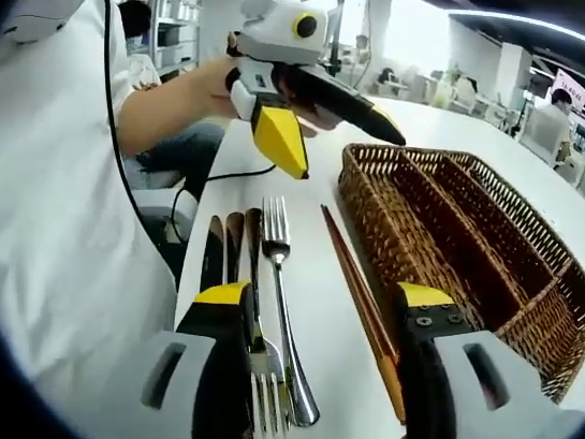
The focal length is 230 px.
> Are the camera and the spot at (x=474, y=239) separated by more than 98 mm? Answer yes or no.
Yes.
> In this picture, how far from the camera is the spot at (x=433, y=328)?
66 mm.
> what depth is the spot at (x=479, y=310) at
138 mm.
